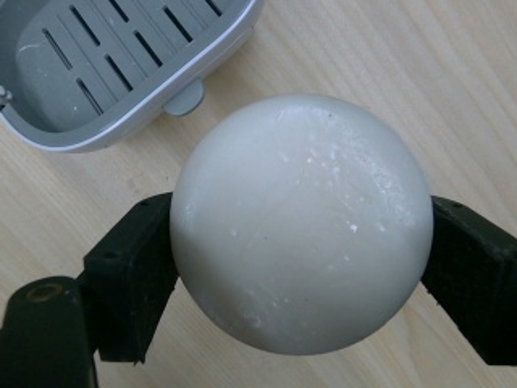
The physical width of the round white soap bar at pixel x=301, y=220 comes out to 5.8 centimeters.
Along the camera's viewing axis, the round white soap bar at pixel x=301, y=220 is 7.1 centimeters out.
